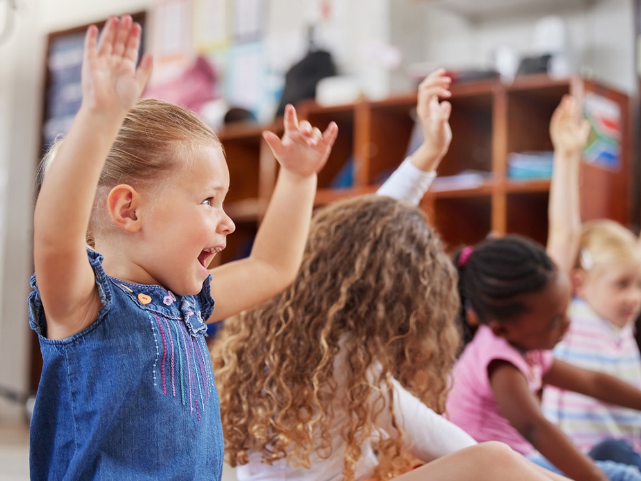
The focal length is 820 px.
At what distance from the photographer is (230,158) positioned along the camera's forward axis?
4.03 m

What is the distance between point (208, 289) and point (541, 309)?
31.7 inches

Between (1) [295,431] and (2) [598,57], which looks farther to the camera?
(2) [598,57]

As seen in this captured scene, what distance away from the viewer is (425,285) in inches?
53.5

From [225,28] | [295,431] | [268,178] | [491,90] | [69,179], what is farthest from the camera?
[225,28]

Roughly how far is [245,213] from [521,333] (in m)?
2.35

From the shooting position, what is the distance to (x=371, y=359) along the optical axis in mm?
1298

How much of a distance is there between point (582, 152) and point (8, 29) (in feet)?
11.7

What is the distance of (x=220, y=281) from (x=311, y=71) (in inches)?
109

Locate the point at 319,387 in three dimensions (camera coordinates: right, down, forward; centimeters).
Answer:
(0, 23, 127)

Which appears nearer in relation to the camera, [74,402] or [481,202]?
[74,402]

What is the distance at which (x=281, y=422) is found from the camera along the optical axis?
1.26 m

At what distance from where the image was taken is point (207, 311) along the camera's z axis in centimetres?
106

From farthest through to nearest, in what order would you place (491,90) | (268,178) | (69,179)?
1. (268,178)
2. (491,90)
3. (69,179)

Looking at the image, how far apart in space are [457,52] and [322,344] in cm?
265

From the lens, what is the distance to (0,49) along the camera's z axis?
196 inches

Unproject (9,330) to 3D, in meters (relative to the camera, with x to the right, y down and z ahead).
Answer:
(-1.79, 0.52, 4.74)

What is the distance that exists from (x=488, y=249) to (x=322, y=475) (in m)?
0.65

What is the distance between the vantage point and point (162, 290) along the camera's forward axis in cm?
94

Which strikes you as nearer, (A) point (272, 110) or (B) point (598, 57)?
(B) point (598, 57)

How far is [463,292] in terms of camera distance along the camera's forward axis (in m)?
1.76

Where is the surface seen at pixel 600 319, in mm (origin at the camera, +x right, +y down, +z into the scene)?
(794, 223, 2310)

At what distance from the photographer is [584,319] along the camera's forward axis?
2313 millimetres
